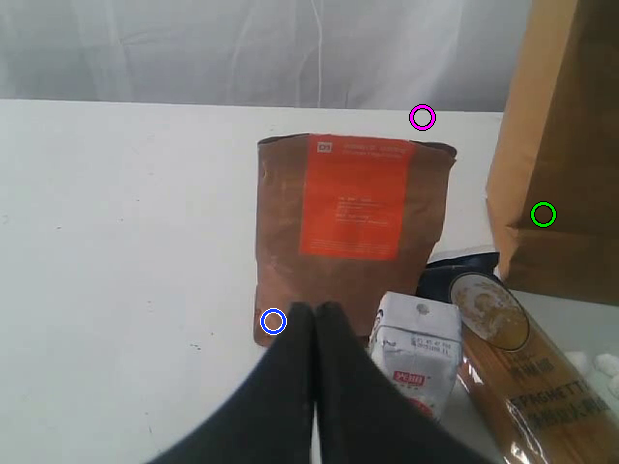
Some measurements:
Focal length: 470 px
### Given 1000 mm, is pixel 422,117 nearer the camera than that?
Yes

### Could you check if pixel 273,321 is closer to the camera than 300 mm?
No

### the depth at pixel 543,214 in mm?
392 mm

